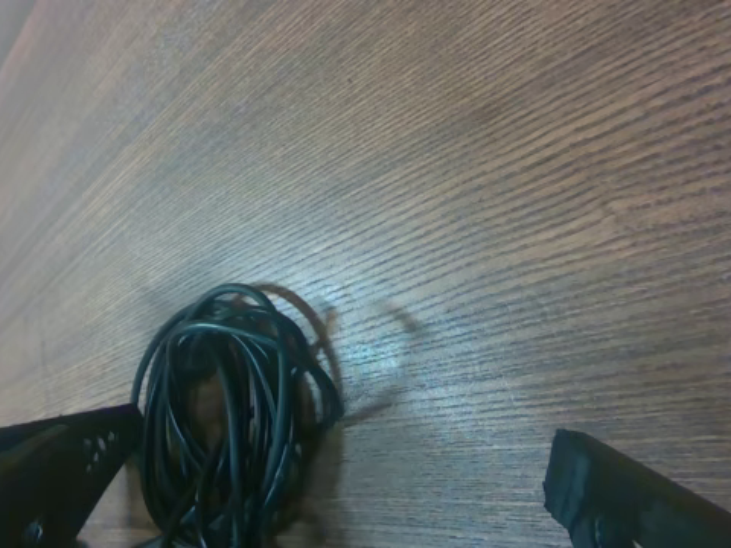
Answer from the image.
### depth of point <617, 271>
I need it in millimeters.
~123 millimeters

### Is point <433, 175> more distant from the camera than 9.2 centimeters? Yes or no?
yes

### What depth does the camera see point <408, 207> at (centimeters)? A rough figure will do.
~16 centimeters

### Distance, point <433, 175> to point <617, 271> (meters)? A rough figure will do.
~0.06 meters

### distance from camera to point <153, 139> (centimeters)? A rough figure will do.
~26 centimeters

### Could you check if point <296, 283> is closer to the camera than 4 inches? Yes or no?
no

